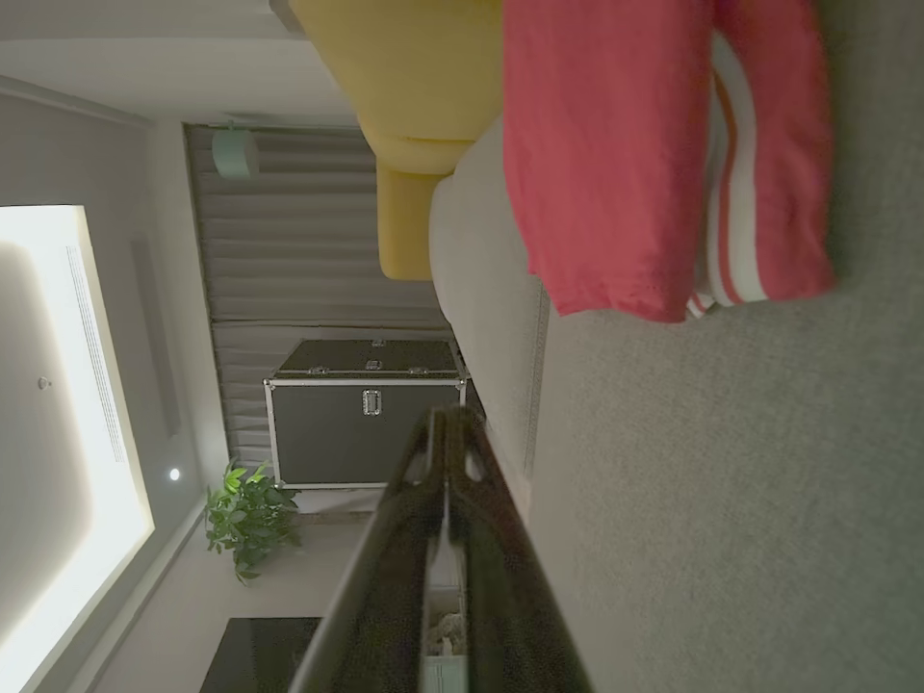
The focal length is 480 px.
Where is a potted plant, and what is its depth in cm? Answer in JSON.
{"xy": [245, 516], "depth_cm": 330.4}
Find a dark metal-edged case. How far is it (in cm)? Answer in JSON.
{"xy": [366, 414], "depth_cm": 280.7}
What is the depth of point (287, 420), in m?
2.781
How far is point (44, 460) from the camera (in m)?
2.607
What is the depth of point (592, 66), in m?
0.173
